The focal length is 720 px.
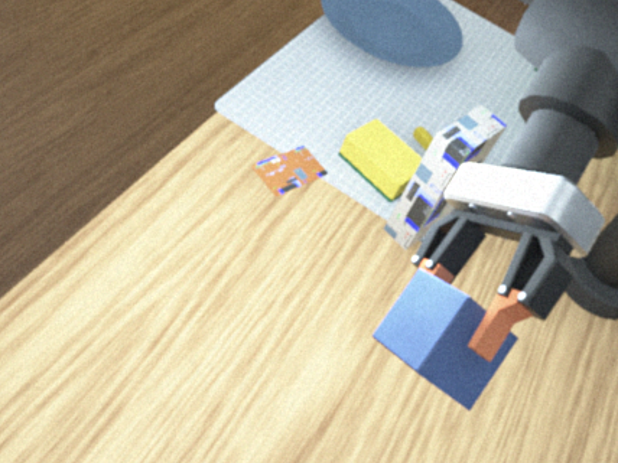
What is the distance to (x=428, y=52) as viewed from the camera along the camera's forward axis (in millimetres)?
1121

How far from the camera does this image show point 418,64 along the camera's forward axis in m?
1.075

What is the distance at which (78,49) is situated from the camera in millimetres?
1933

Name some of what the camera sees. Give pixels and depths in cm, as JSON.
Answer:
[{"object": "sponge", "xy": [380, 159], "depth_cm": 89.8}, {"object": "plate", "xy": [392, 19], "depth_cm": 115.8}, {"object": "block", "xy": [441, 338], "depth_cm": 39.9}, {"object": "card", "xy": [289, 170], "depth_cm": 89.8}]

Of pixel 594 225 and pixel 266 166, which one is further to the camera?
pixel 266 166

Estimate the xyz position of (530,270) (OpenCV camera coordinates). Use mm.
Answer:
(127, 22, 411)

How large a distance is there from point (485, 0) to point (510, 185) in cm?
247.6

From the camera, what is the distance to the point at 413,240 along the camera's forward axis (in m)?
0.861

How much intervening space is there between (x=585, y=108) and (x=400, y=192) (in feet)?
1.609

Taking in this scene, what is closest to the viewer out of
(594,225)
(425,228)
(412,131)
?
(594,225)

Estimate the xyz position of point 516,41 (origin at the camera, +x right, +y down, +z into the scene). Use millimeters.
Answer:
(143, -131, 478)

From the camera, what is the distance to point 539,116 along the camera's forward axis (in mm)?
443

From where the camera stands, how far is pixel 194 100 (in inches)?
76.15

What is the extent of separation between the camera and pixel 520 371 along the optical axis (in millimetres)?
812

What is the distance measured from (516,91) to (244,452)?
0.737 m

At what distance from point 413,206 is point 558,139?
1.309 ft

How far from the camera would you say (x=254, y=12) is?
2241 millimetres
